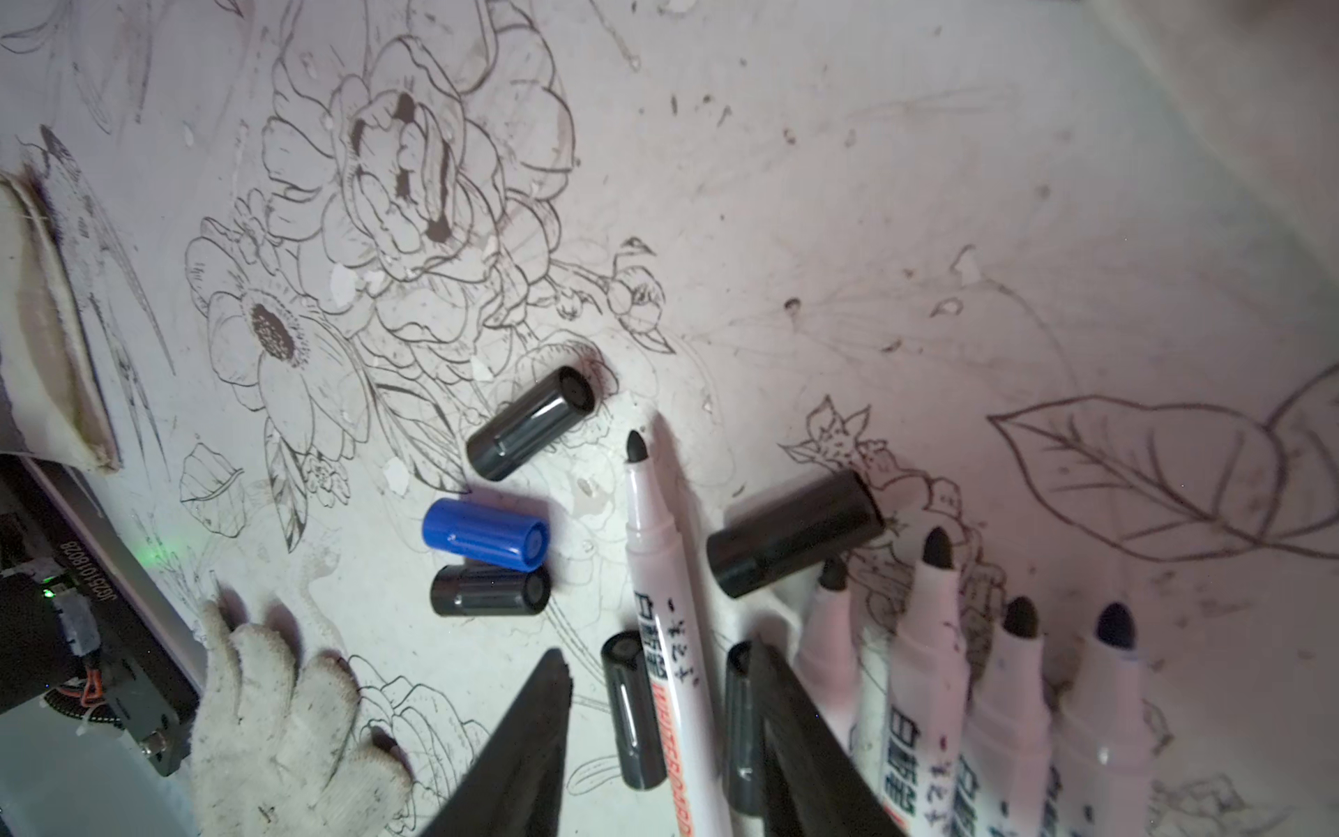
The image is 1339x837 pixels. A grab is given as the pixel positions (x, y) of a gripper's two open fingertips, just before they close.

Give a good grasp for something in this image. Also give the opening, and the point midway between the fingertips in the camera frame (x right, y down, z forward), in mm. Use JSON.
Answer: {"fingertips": [[503, 359], [578, 485]], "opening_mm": 36, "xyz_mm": [-30, 3, 120]}

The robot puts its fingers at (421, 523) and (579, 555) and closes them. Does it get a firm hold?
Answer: Yes

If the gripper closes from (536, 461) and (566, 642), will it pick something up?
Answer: No

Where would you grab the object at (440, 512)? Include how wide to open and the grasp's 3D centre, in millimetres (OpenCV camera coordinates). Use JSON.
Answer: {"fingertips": [[434, 455], [554, 649]], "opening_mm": 63, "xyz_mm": [-48, 38, 137]}

